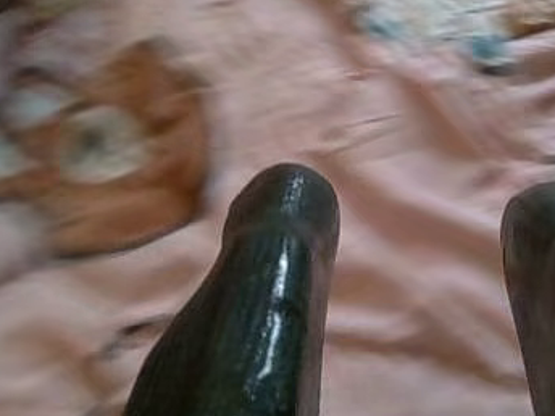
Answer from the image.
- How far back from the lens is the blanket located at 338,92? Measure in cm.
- 47.6 cm.
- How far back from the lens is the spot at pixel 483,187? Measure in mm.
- 386 mm.
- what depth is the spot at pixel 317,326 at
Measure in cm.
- 7.9 cm.
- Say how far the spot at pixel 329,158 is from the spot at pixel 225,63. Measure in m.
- 0.150 m.
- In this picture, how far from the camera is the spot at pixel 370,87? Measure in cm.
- 45.5 cm.
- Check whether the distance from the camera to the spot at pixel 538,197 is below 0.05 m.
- No.
